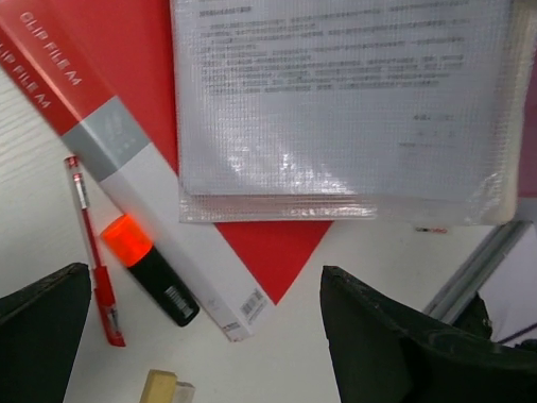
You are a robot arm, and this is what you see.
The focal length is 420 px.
The forward distance from the fingertips along the gripper's pointing direction to the orange-capped highlighter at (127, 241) is 109 mm.
The camera is separated from the red pen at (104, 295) by 315 mm.
I need to move sideways to line up with the orange-capped highlighter, and the move is 63 mm left.
